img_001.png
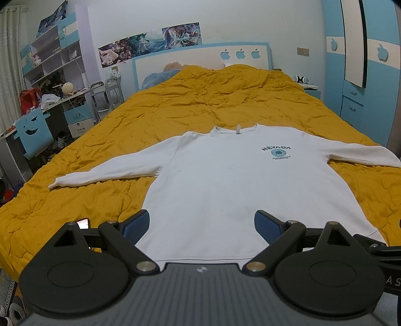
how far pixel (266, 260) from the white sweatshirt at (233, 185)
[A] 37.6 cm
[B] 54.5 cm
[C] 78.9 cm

A

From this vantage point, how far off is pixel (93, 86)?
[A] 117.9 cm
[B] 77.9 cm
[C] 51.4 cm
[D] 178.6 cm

D

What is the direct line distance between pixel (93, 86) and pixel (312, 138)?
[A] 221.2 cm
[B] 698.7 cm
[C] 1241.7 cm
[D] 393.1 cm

A

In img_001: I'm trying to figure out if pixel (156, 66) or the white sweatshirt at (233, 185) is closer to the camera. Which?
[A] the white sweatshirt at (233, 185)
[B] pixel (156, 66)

A

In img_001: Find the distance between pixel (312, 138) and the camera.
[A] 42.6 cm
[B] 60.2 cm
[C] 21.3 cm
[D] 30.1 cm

B

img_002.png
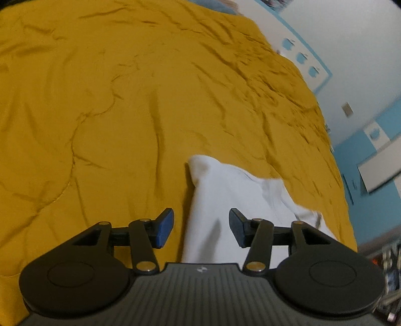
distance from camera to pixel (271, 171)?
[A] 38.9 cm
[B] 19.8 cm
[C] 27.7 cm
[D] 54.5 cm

A

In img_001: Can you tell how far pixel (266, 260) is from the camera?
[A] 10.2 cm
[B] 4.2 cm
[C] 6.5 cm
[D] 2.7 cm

C

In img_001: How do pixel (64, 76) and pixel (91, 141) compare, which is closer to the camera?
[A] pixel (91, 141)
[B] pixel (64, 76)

A

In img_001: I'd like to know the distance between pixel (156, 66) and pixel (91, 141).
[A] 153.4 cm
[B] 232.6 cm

A

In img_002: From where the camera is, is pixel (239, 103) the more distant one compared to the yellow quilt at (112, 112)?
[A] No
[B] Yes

B

